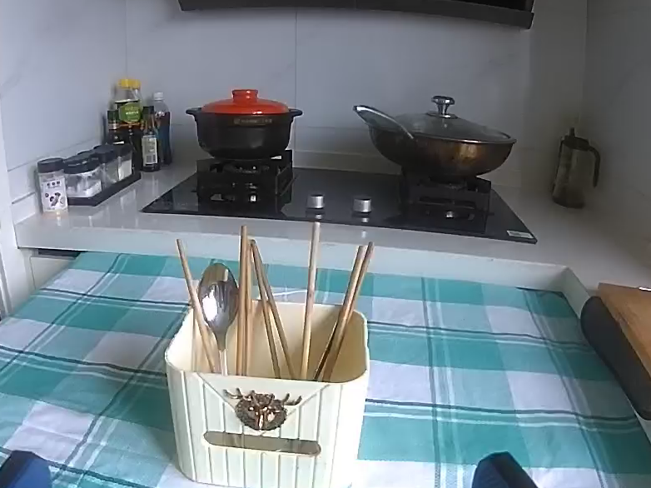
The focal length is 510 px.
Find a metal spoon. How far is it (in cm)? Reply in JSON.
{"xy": [219, 295], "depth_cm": 48.1}
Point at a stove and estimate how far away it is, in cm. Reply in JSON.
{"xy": [228, 190], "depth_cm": 106.3}
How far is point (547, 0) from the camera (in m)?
1.009
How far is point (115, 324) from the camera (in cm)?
70.3
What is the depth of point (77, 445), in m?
0.484
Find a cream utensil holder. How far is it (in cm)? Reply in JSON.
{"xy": [256, 430], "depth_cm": 40.4}
